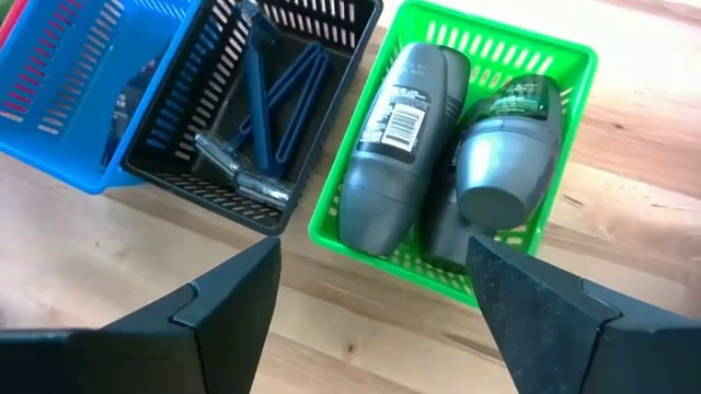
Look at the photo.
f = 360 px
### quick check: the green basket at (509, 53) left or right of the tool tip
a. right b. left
a

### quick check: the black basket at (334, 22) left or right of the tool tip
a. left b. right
a

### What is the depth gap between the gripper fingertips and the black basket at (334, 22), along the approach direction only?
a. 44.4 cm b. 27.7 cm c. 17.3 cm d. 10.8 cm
c

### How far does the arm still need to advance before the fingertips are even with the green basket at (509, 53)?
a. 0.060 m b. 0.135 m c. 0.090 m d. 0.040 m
b

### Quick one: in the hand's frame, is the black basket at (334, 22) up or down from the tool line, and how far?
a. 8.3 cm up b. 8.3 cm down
a

